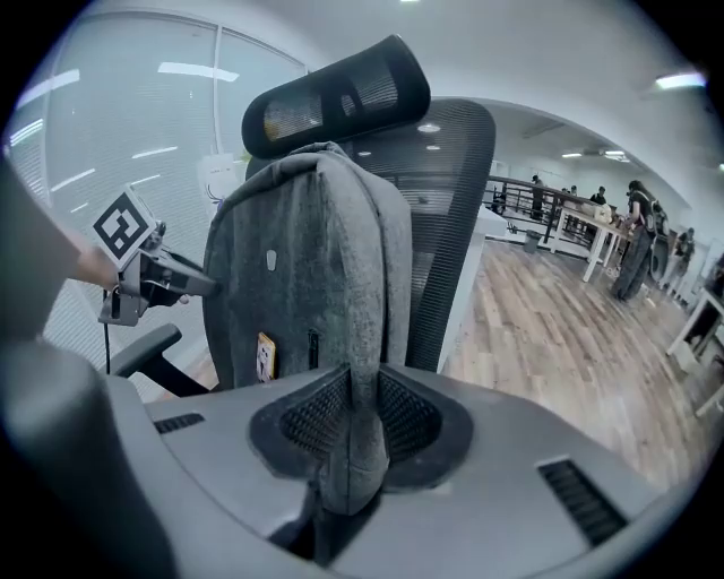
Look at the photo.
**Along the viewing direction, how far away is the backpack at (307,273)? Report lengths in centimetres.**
14.1 centimetres

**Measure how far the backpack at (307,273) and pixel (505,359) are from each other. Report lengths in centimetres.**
114.3 centimetres

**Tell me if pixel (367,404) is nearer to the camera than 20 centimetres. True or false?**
true

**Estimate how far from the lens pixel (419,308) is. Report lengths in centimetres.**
23.8 centimetres

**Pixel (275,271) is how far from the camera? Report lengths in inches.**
6.1 inches

